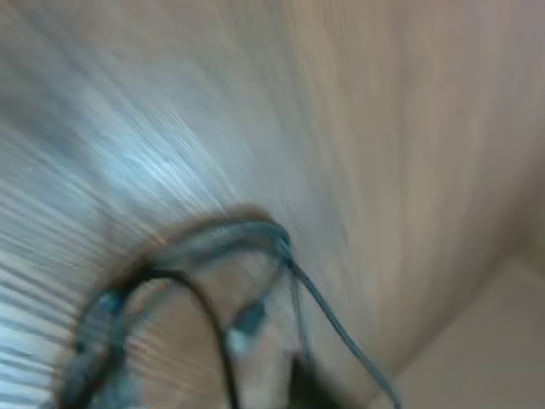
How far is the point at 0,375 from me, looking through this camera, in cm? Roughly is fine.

16 centimeters

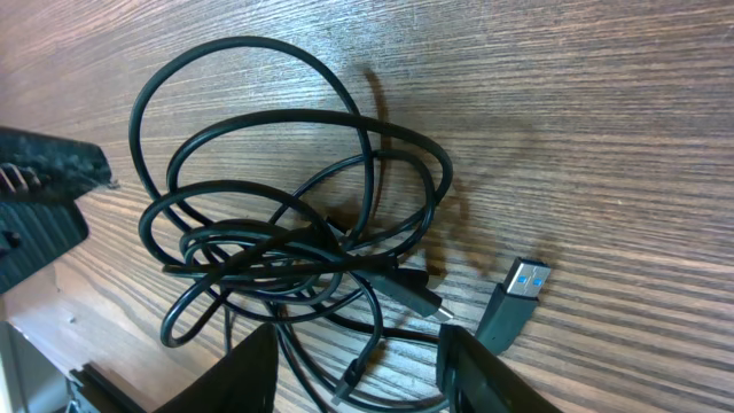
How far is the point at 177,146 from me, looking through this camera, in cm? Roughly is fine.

25 centimeters

